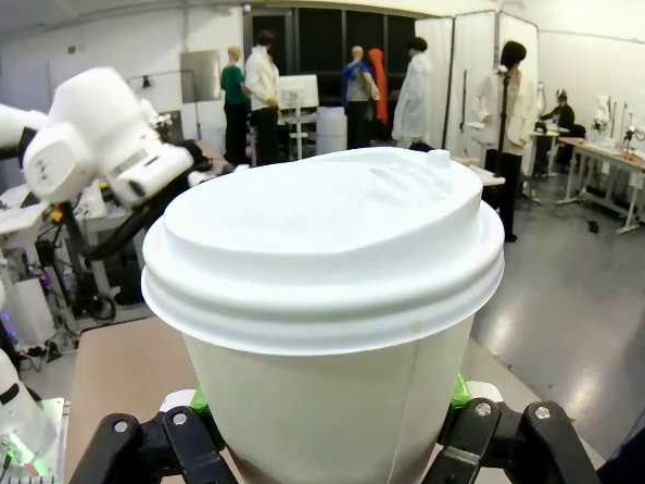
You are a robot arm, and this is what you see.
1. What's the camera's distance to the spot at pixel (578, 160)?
452 cm
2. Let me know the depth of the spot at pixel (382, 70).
537 cm
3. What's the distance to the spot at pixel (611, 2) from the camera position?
350 cm
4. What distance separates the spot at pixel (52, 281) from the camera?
196 cm
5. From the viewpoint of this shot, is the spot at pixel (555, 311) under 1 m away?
no
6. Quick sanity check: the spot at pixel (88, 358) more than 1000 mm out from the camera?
no
